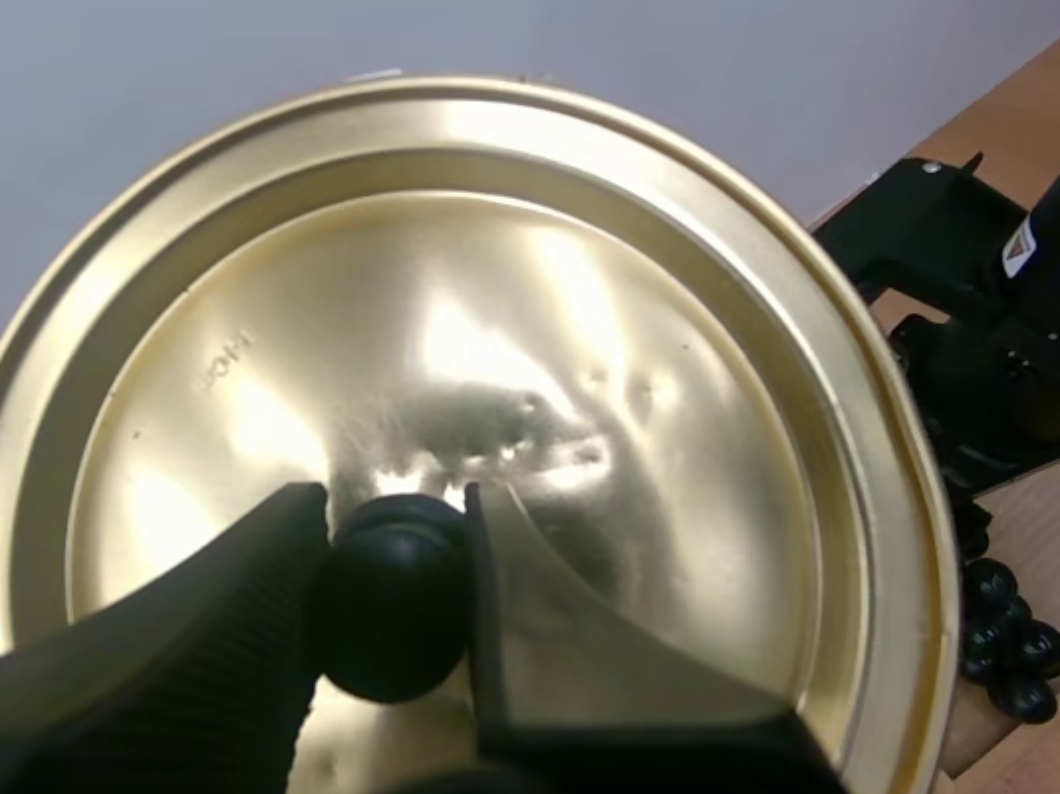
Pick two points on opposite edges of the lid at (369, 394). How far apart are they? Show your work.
Real size ≈ 16.1 cm
Endpoints: (3, 343), (934, 474)
Size in pixels = sqrt((934 - 3)^2 + (474 - 343)^2) = 940 px
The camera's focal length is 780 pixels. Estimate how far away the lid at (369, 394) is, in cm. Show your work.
Depth = focal length * real size / size in pixels = 780 * 16.1 / 940 = 13.4 cm
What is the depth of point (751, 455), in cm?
13.6
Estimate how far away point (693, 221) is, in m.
0.131
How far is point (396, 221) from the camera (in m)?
0.145
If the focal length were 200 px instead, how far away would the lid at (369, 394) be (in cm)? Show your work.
Depth = focal length * real size / size in pixels = 200 * 16.1 / 940 = 3.4 cm
